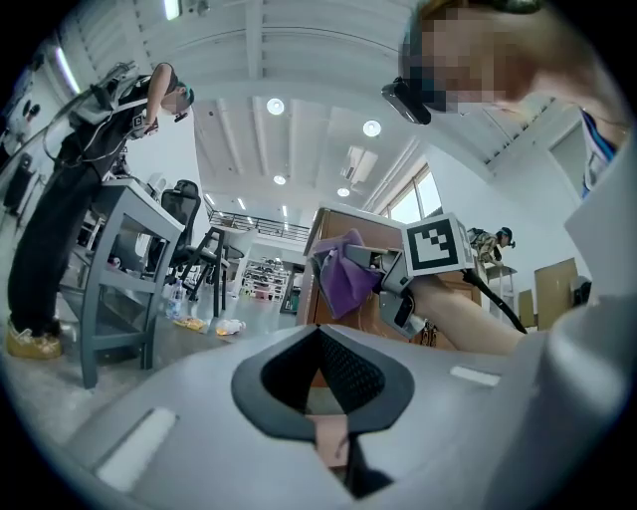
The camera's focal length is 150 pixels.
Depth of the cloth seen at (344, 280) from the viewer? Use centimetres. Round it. 27
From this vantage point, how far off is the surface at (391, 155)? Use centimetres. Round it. 446
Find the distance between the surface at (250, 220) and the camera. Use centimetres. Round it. 725
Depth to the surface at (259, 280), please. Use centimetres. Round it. 648
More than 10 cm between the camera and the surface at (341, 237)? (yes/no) Yes
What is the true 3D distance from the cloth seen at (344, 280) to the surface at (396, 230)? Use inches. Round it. 8
